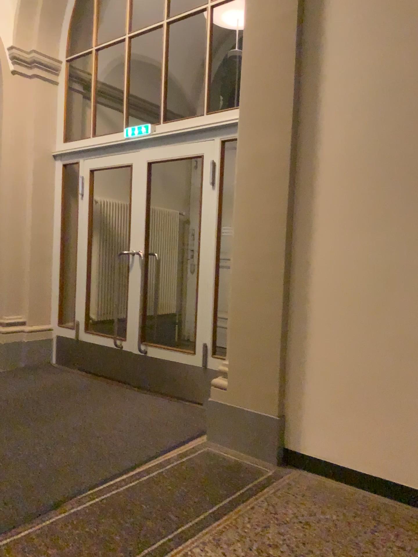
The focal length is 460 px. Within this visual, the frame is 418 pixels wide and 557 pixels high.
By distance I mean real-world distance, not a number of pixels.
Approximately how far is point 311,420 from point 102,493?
4.04 feet

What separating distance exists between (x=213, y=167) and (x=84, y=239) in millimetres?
1710

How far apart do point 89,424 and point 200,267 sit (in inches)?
57.8

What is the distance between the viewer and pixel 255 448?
113 inches

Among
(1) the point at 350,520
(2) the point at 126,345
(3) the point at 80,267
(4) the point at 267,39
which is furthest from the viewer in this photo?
(3) the point at 80,267

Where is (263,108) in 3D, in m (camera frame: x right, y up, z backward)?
(0.34, 1.00, -2.82)

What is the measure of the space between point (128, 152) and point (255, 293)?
217 cm

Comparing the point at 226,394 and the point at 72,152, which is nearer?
the point at 226,394

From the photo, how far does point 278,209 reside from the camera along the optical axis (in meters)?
2.76

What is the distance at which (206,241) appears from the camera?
377cm

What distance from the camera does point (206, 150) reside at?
3789mm

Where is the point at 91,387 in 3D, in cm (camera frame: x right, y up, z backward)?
(-104, -102, -412)

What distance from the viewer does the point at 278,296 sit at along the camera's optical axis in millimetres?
2816

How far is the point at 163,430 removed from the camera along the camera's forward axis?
3.19 m

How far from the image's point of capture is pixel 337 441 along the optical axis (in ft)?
8.59

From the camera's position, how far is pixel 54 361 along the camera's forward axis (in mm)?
4812

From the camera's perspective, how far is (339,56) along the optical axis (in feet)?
8.57

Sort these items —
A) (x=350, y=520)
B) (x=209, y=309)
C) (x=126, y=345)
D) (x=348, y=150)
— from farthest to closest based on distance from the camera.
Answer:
(x=126, y=345), (x=209, y=309), (x=348, y=150), (x=350, y=520)

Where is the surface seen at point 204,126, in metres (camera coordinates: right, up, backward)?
(-0.03, 1.20, -3.80)

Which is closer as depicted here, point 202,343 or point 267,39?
point 267,39

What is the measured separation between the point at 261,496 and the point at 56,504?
3.33ft

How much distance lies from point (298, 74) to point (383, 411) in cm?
198

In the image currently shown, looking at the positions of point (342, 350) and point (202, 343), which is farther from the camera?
point (202, 343)
